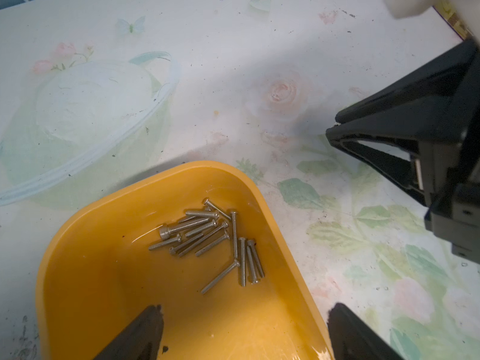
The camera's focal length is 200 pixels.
**Question:** Tell me if the shallow yellow-orange plastic storage box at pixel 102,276 is further right than the fingers.
**Answer:** no

**Question:** What is the projected distance from the fingertips to the thin silver-grey metal screw at pixel 236,264 along the approach direction?
**Answer:** 8.1 centimetres

**Question:** How far forward is the shallow yellow-orange plastic storage box, measured from the fingertips along where the gripper points?
**Answer:** 6.8 centimetres

**Question:** Which way is the thin silver-grey metal screw at pixel 236,264 from the fingertips, left or right, and how far?
**Answer:** 0.8 centimetres to the left

